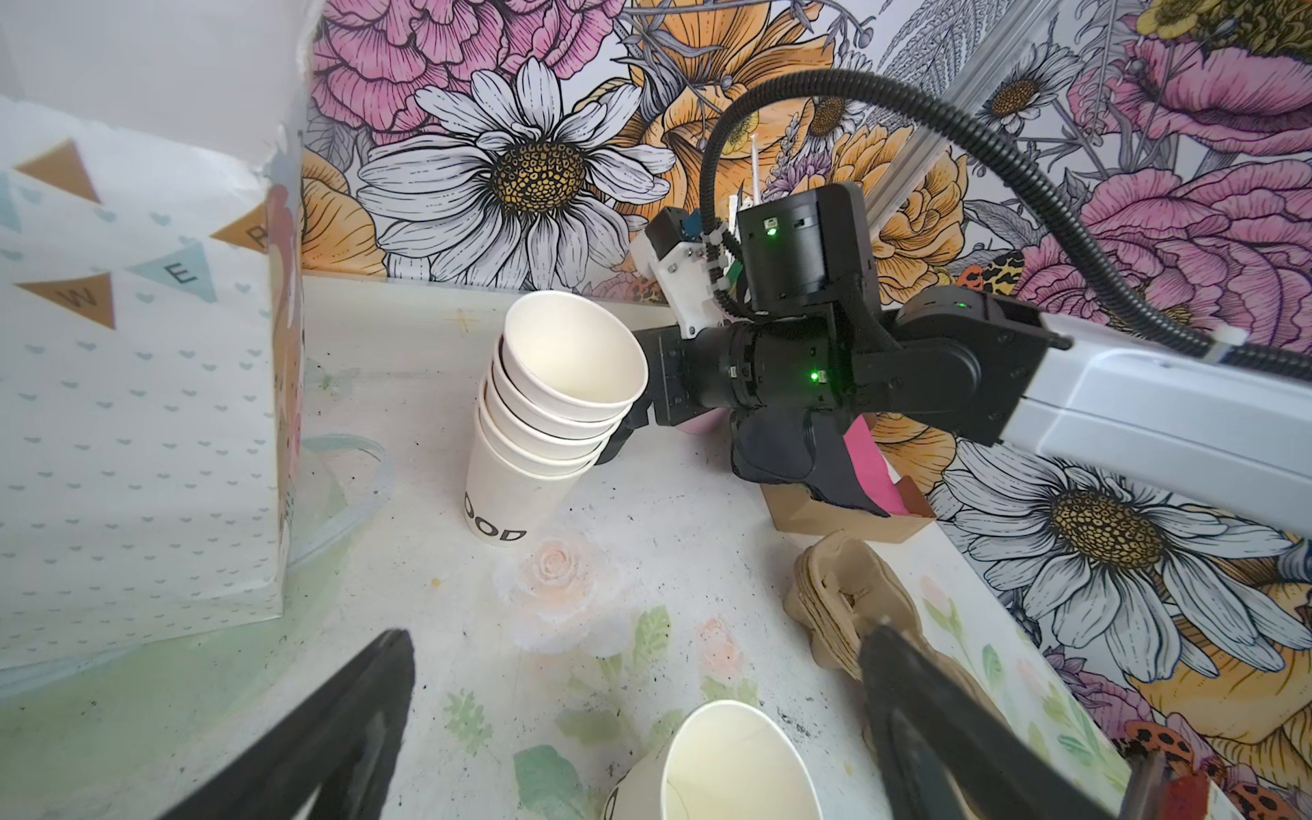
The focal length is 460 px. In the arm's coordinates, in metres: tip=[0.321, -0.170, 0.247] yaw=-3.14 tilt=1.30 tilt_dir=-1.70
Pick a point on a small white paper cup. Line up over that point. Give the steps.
Small white paper cup: pixel (512, 499)
Spot straight below the gripper: (448, 808)
Error right in the image ≈ -0.010 m, ignoring height (the point only appears right of the landing spot because of the viewpoint)
Error up in the image ≈ 0.143 m
Image right, in the arm's axes = (cos(yaw), sin(yaw)) = (cos(-3.14), sin(-3.14)) = (-1.000, -0.002)
Image up, in the arm's axes = (-sin(yaw), cos(yaw)) = (0.002, -1.000)
Move = error right × image right + error up × image up = -0.010 × (-1.000, -0.002) + 0.143 × (0.002, -1.000) = (0.010, -0.143) m
Target = tip + move = (0.321, -0.170) + (0.010, -0.143) = (0.331, -0.313) m
Distance to move = √(0.010² + (-0.143)²) = 0.143 m
Lined up before moving (within 0.02 m)? 0.143 ≥ 0.02, so no
